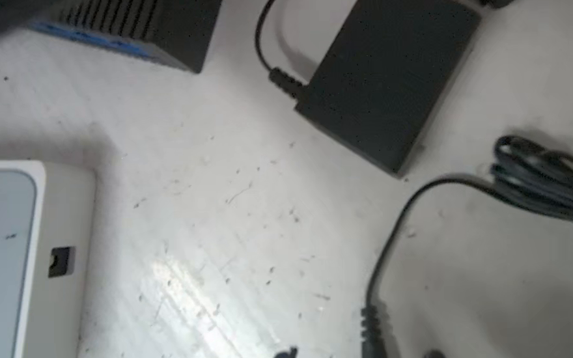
Prompt: Give the 3D distance separating pixel [374, 153] and pixel [548, 299]. Tell me briefly.
Response: Somewhere around 6.7 centimetres.

Prompt: Give the 3D distance separating pixel [510, 43] and pixel [468, 107]. Tell me briefly.
Response: Somewhere around 2.5 centimetres.

Prompt: Give the 3D distance separating pixel [288, 252] and pixel [231, 6]. Tell me briefly.
Response: Somewhere around 8.4 centimetres.

Prompt: What's the z-distance of pixel [288, 252] from the camera? Answer in a sentence.
Response: I'd estimate 14.7 centimetres.

Prompt: distance from camera to pixel [374, 153]? Answer in a sentence.
Response: It's about 11.6 centimetres away.

